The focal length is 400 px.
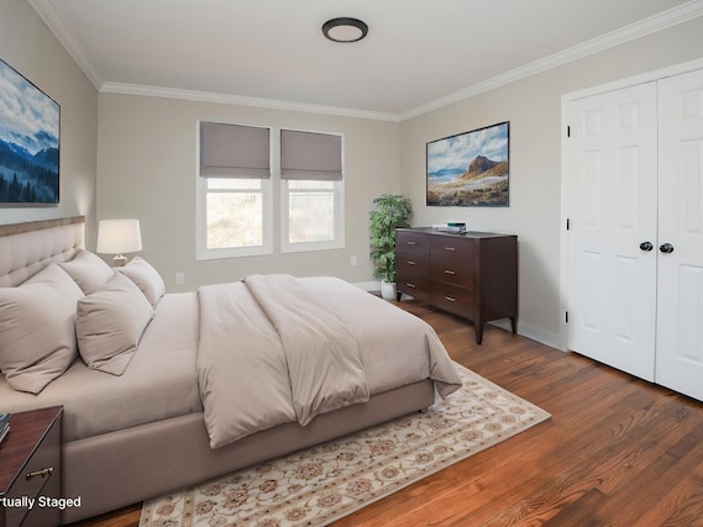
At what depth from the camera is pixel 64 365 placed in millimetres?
1684

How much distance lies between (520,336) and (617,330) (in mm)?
923

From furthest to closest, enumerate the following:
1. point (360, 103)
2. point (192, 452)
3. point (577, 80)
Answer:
point (360, 103)
point (577, 80)
point (192, 452)

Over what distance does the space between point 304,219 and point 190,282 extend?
1.59 meters

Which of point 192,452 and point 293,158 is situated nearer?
point 192,452

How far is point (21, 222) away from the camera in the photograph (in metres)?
2.21

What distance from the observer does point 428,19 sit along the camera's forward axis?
272cm

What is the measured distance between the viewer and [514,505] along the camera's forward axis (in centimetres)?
168

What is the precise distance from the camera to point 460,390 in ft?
8.86

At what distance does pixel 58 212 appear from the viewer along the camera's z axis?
9.48 ft

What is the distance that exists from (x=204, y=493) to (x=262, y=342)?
695 millimetres

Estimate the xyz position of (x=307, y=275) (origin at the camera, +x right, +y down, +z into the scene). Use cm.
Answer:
(-58, 16, 522)

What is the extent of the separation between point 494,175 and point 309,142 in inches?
92.5

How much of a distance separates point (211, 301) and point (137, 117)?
2.73 metres

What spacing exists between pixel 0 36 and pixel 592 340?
4266 millimetres

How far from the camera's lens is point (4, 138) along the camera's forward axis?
2.04 meters

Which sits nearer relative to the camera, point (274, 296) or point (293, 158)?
point (274, 296)

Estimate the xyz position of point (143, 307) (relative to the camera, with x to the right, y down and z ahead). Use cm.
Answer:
(-118, 25, 230)

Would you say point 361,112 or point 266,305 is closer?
point 266,305

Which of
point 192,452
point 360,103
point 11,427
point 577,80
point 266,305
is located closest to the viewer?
point 11,427

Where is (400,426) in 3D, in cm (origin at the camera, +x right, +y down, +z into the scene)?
(29, 94, 228)

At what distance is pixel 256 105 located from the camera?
471 cm

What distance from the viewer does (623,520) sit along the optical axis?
1.59m
